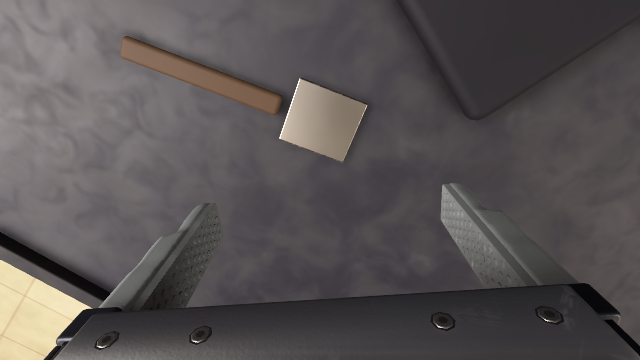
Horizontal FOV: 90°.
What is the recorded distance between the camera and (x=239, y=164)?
29.3 cm

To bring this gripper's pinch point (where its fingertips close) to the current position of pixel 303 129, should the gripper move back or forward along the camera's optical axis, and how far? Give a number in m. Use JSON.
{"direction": "forward", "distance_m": 0.111}

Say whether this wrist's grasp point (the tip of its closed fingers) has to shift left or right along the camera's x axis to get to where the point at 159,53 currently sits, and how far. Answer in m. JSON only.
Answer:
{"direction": "left", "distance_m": 0.128}

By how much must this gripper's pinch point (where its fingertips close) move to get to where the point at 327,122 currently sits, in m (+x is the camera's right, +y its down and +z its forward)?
(0.002, -0.064, 0.108)

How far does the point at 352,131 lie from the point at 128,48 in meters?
0.186

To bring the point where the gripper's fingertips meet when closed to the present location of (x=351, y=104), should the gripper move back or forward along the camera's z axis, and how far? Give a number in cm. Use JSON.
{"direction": "forward", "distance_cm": 10.2}

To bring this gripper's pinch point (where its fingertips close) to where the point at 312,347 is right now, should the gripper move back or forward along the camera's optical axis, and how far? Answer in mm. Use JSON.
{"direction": "back", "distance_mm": 100}

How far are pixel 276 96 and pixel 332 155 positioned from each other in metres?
0.069

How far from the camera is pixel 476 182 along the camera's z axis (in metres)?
0.294

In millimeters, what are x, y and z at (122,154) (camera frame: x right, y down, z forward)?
(-178, -23, 292)

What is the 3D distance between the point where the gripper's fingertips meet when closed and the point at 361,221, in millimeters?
156

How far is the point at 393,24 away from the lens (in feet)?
0.804

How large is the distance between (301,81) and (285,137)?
49 millimetres

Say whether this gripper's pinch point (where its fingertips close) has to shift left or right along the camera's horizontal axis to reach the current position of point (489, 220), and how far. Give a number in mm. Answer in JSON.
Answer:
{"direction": "right", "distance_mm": 59}

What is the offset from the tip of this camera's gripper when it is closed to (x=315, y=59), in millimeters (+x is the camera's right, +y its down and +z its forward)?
(-8, -111, 93)

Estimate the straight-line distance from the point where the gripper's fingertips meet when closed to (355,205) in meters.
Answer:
0.146

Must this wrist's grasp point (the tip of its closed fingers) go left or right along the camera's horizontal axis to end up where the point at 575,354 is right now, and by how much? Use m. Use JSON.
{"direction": "right", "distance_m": 0.040}

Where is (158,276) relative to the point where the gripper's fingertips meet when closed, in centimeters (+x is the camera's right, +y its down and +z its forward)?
(-6.0, 1.7, -5.2)

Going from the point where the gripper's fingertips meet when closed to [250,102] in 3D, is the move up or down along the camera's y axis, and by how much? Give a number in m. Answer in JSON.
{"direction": "up", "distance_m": 0.078}

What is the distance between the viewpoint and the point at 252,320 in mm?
71
